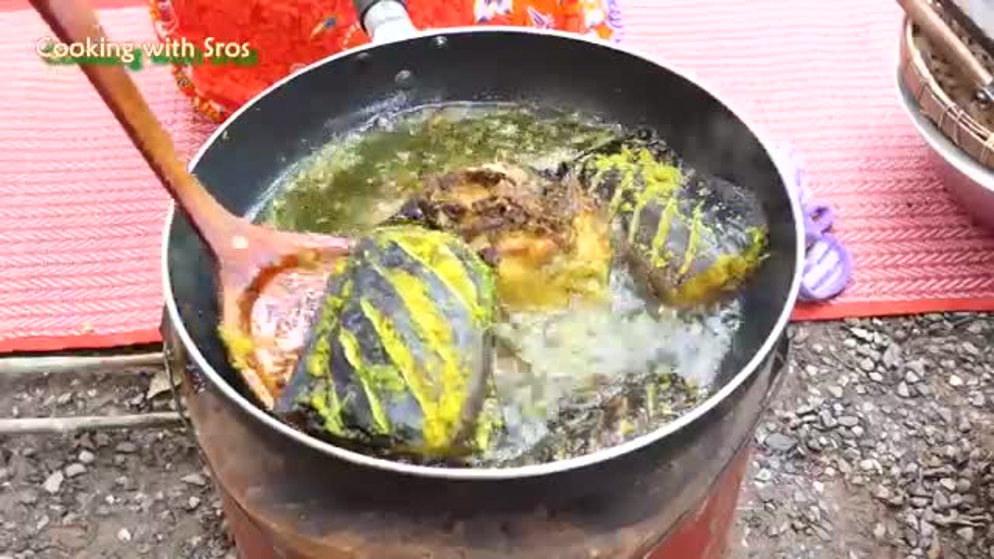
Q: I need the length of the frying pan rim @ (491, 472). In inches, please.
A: 12.6in
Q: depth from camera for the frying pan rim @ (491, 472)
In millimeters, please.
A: 877mm
